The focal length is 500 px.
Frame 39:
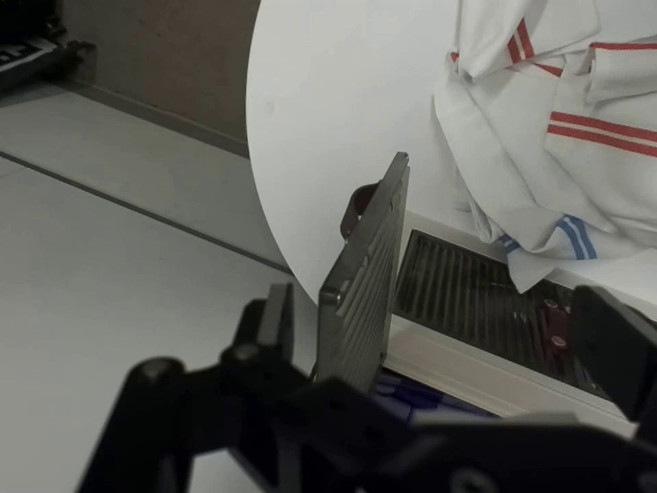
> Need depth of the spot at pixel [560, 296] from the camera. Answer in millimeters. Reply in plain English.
That's 640 mm.
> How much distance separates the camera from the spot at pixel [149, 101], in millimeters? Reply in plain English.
Depth: 1622 mm.
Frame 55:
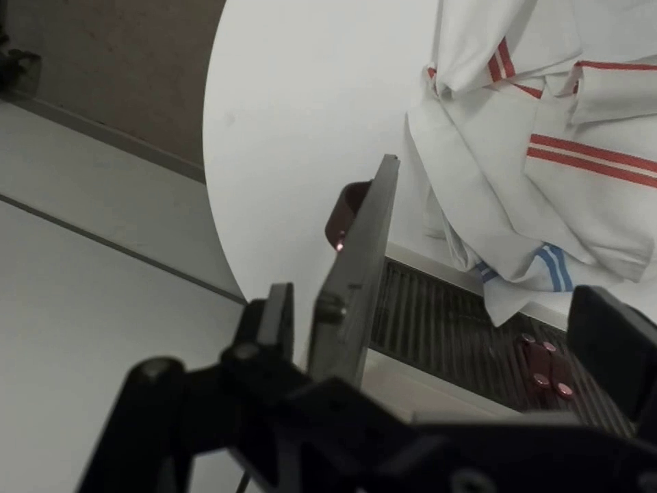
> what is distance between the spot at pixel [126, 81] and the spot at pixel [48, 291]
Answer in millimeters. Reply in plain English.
It's about 829 mm.
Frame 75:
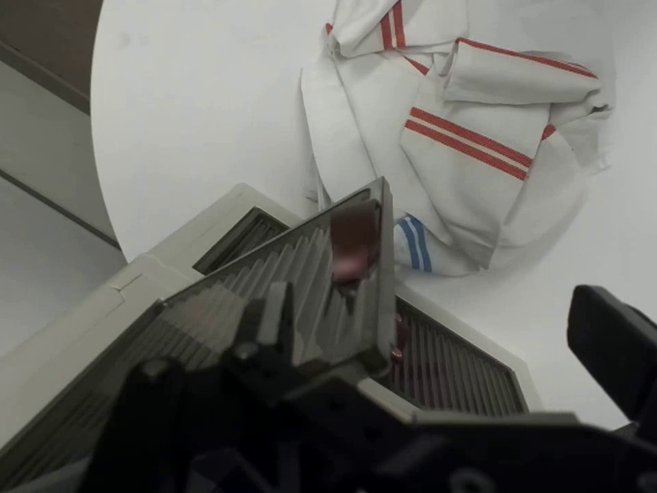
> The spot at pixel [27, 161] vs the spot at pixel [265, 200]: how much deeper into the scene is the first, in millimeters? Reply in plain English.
Approximately 368 mm.
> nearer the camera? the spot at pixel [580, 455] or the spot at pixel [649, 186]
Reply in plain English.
Pretty sure it's the spot at pixel [580, 455].
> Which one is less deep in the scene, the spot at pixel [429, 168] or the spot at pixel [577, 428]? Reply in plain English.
The spot at pixel [577, 428], it seems.
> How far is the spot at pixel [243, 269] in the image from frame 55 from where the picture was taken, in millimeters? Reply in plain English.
Maybe 749 mm.
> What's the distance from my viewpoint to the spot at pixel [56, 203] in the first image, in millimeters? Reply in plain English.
Somewhere near 1078 mm.
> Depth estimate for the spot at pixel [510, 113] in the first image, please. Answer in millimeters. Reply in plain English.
Around 587 mm.
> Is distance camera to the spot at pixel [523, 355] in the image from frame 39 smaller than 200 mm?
no
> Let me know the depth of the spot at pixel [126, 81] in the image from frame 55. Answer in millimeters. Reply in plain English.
Somewhere near 1467 mm.
